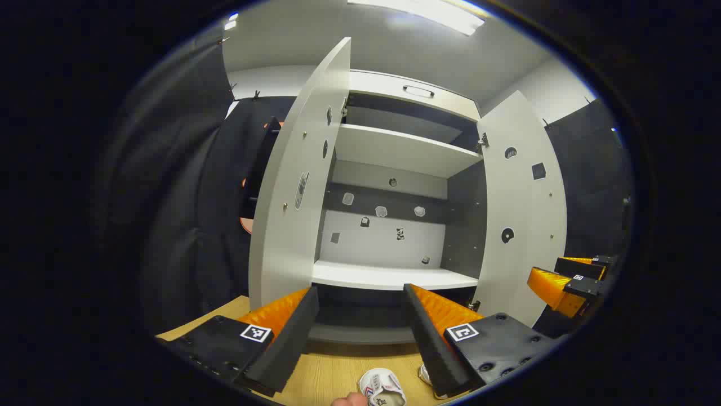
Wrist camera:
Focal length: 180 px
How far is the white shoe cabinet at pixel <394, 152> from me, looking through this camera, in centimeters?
57.3 centimeters

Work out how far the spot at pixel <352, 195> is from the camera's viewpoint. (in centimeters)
67.5 centimeters

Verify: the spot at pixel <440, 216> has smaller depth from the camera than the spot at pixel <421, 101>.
No

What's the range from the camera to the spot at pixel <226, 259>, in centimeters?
73.6 centimeters

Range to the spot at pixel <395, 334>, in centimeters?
37.3 centimeters

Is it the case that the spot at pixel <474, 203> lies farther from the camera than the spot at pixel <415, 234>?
No

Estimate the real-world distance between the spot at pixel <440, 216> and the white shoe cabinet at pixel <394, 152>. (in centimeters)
35.2 centimeters

